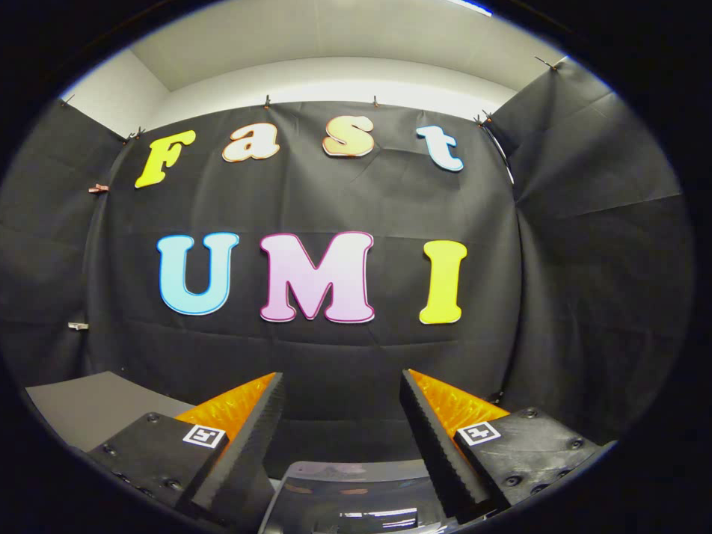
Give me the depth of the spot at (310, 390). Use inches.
Roughly 26.1 inches

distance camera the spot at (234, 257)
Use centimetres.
Roughly 69.3 centimetres

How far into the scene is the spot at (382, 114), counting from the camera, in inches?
Roughly 31.1 inches

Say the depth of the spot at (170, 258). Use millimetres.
Roughly 655 millimetres

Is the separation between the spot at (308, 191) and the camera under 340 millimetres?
No

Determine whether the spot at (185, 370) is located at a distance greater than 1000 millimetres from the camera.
No

